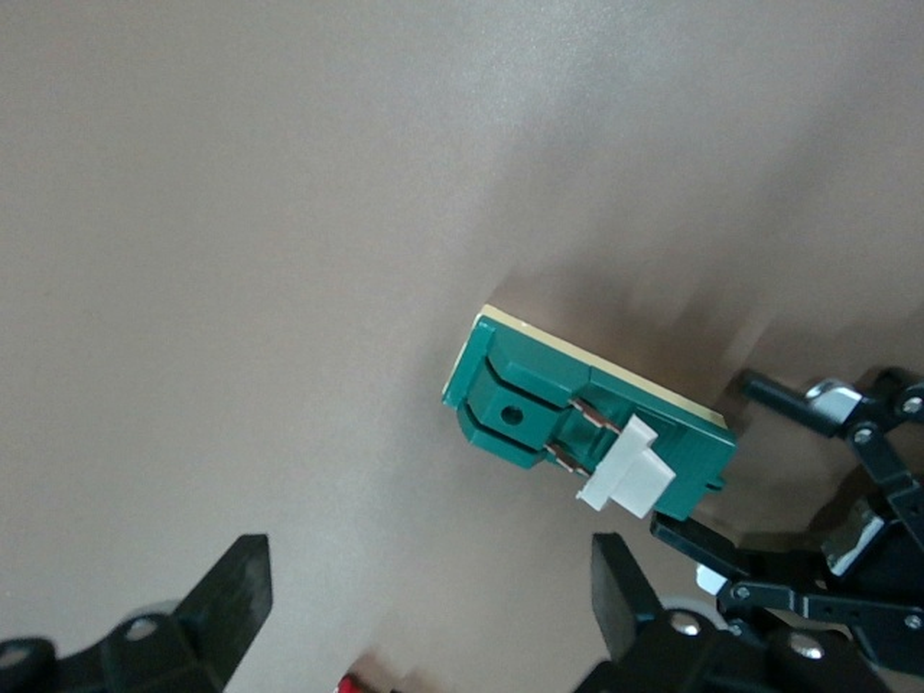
### if the hand moves 3 centimeters straight ahead, does it still fall short of the small narrow dark-green load switch at (534, 397)
Yes

### Which direction, up or down in its own view, must the hand go to point right at the small narrow dark-green load switch at (534, 397)?
Up

### Is the target, the small narrow dark-green load switch at (534, 397), left or right of where the fingers are?
Right

